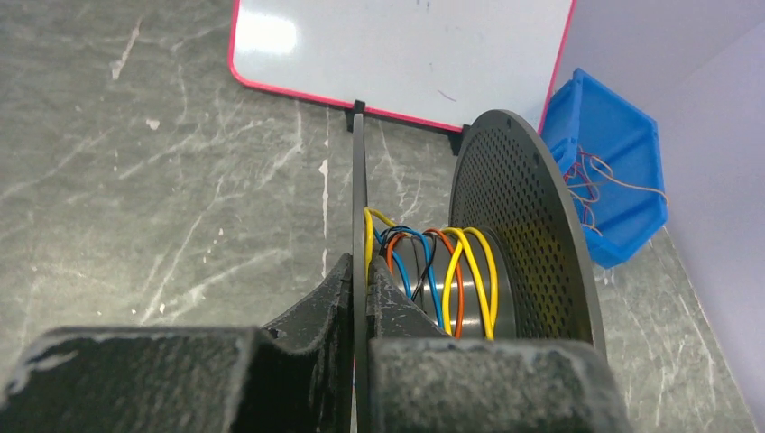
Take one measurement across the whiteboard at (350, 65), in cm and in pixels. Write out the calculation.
Physical size ≈ 42.4 cm
Edge pixels: (229, 65), (557, 65)
Size in pixels = 557 − 229 = 328 px
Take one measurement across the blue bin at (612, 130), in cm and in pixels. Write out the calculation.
Physical size ≈ 25.5 cm
Edge pixels: (575, 71), (644, 242)
Size in pixels = √((644 − 575)² + (242 − 71)²) = 184 px
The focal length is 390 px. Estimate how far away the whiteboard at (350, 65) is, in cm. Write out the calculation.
Depth = focal length × physical size ÷ size in pixels = 390 × 42.4 ÷ 328 = 50.4 cm
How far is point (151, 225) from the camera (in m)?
0.344
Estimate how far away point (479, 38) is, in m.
0.495
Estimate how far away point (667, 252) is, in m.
0.630
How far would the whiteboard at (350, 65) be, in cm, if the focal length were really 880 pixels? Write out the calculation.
Depth = focal length × physical size ÷ size in pixels = 880 × 42.4 ÷ 328 = 113.8 cm
